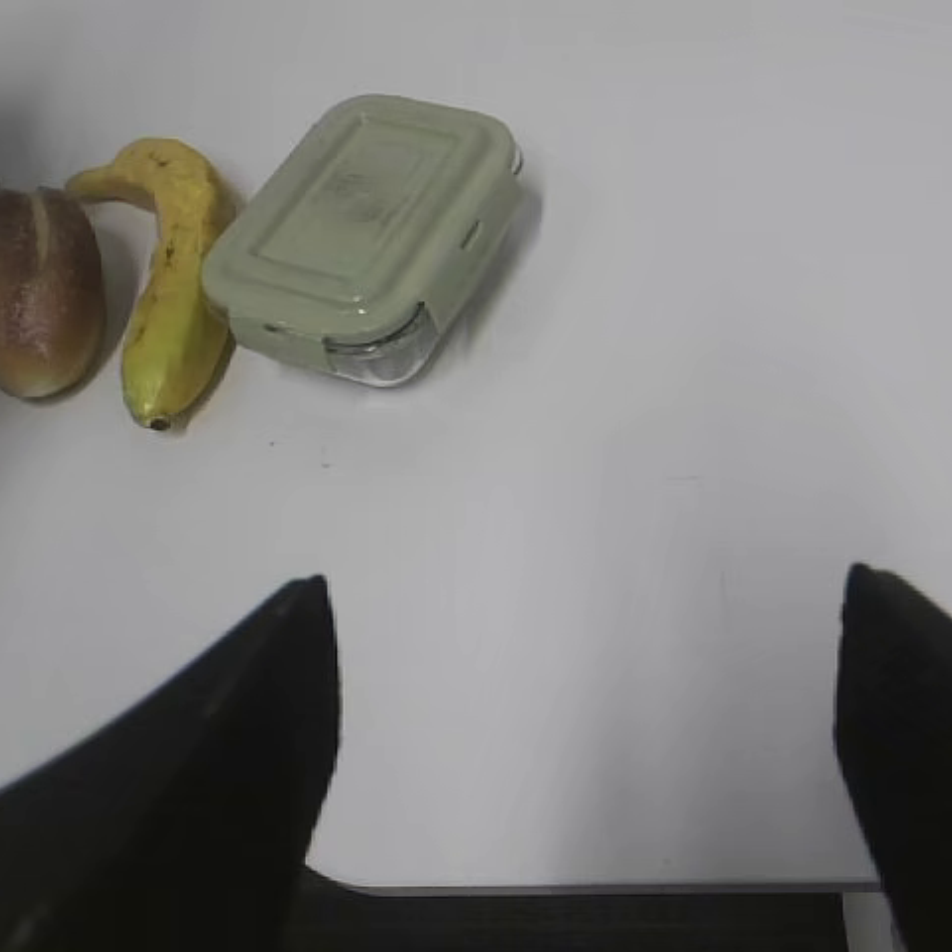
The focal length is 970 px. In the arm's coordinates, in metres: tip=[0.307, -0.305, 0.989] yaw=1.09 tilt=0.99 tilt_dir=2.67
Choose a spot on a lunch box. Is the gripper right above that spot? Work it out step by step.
Lunch box: pixel (363, 229)
Where the gripper would land: (580, 906)
Gap right in the image ~ -0.089 m
Gap up in the image ~ 0.253 m
Image right, in the arm's axes = (cos(yaw), sin(yaw)) = (cos(1.09), sin(1.09)) = (0.462, 0.887)
Image up, in the arm's axes = (-sin(yaw), cos(yaw)) = (-0.887, 0.462)
Move = gap right * image right + gap up * image up = -0.089 * (0.462, 0.887) + 0.253 * (-0.887, 0.462) = (-0.266, 0.038) m
New position = tip + move = (0.307, -0.305) + (-0.266, 0.038) = (0.041, -0.267) m
Distance to move = sqrt((-0.266)**2 + 0.038**2) = 0.269 m
Lined up (within 0.02 m)? 0.269 >= 0.02, so no
